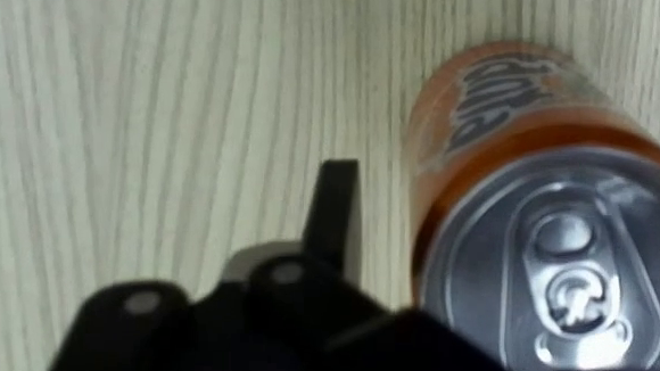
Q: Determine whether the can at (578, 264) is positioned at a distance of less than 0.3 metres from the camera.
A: yes
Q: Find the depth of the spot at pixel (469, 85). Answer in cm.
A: That's 18.6 centimetres.
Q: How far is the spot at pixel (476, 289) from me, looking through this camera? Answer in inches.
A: I'd say 5.4 inches.
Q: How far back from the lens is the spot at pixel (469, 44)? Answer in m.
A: Close to 0.230 metres.
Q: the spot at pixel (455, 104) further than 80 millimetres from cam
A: yes
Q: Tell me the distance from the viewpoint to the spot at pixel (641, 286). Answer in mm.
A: 135 millimetres, roughly.
